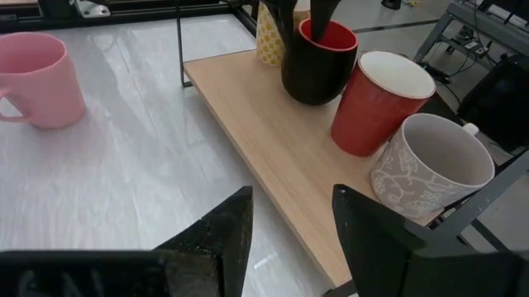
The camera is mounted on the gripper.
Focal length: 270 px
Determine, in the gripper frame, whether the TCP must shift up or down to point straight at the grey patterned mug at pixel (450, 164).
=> Down.
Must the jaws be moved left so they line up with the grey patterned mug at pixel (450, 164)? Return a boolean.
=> False
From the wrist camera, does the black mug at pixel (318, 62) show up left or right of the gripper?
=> Right.
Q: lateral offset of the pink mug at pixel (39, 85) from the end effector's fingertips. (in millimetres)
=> Left 274mm.
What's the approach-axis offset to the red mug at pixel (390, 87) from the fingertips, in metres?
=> 0.196m.
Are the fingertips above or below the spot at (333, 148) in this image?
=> Below.
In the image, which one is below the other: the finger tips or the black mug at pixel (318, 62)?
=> The finger tips.
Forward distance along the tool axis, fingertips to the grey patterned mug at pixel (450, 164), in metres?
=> 0.186m.
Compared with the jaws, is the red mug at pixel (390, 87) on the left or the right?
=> Right.
